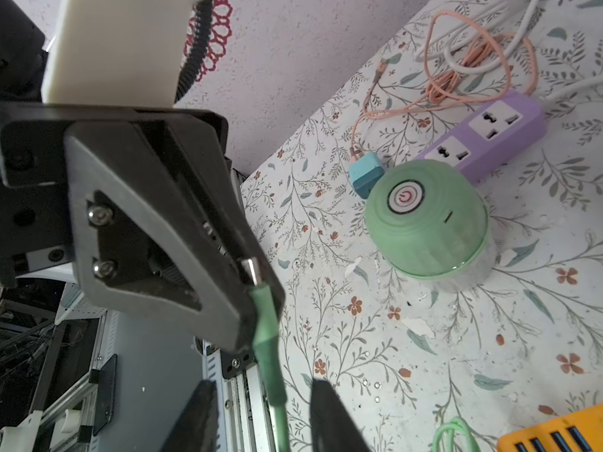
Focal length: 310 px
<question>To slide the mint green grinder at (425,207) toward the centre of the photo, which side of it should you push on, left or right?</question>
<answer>right</answer>
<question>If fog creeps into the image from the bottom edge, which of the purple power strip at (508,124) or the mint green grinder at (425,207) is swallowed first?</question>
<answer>the mint green grinder</answer>
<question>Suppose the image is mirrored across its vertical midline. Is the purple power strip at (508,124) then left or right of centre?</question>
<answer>left</answer>
